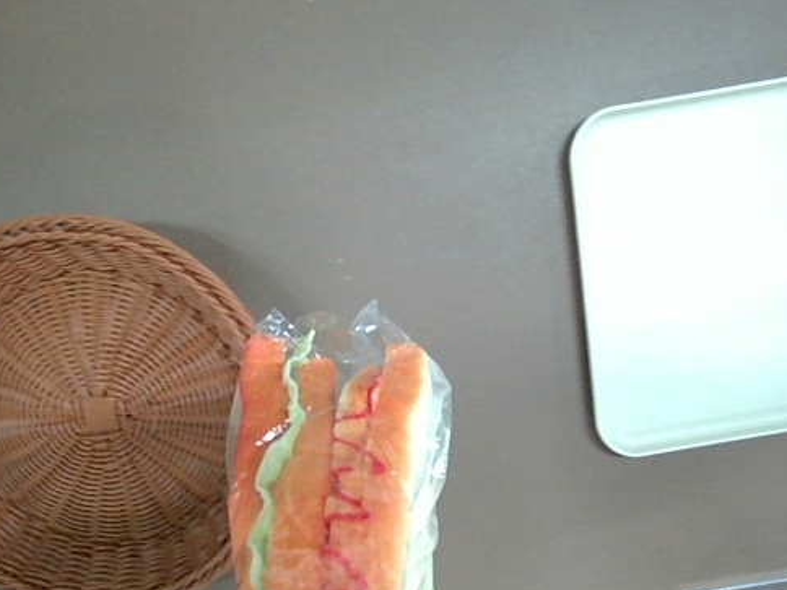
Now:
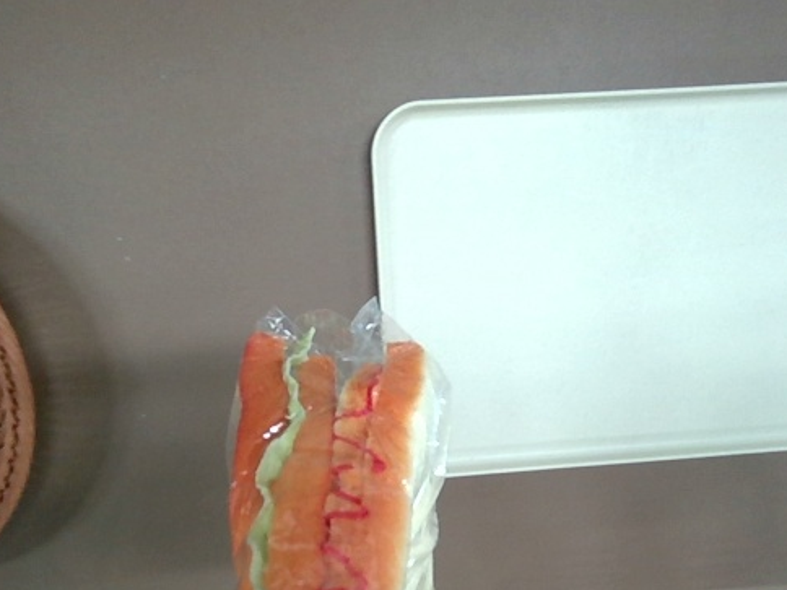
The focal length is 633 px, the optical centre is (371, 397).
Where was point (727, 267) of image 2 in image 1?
out of view
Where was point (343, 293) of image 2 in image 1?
[546, 290]
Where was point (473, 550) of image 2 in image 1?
[678, 525]
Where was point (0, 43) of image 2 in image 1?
[235, 99]
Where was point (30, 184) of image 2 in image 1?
[260, 219]
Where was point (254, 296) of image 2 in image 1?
[464, 301]
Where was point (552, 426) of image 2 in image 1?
[747, 398]
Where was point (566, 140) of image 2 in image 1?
[745, 127]
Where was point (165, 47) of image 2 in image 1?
[377, 86]
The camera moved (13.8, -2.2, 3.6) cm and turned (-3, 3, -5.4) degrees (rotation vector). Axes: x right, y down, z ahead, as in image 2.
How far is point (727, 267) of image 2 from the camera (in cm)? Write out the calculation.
In image 1: out of view, so can't triangulate
Estimated depth: about 46.1 cm
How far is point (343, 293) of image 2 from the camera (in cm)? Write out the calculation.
In image 1: (546, 290)
Lens distortion: small
Corrected for the turn = (546, 290) rotated by (3, -3, 5.4) degrees = (523, 273)
Disparity in x = 523 - 343 = 180 px
Pixels from centre = 523 - 371 = 152 px
Depth = (focal length * move right - pixels from centre * move ahead) / disparity = (633 * 13.8 - 152 * 3.6) / 180 = (8735.4 - 547.2) / 180 = 8188.2 / 180 = 45.5 cm
